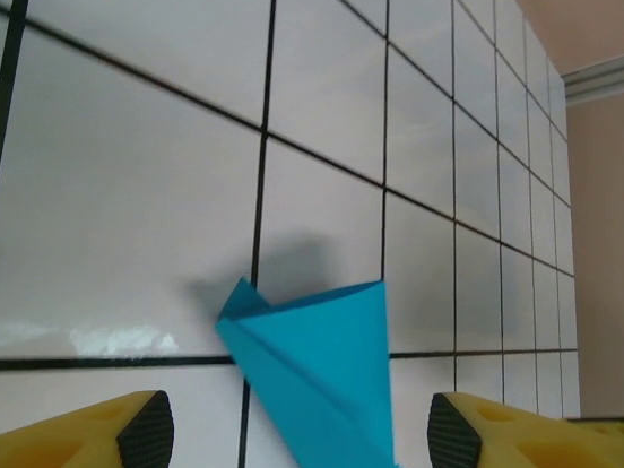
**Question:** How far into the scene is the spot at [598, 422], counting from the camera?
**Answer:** 8.7 inches.

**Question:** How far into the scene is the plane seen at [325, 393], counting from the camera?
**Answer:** 7.1 inches.

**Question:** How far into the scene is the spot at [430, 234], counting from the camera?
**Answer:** 12.4 inches.

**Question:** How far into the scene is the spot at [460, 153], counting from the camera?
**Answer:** 14.6 inches.

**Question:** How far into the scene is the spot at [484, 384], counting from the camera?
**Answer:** 14.4 inches.

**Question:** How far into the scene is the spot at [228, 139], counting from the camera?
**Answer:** 7.3 inches.

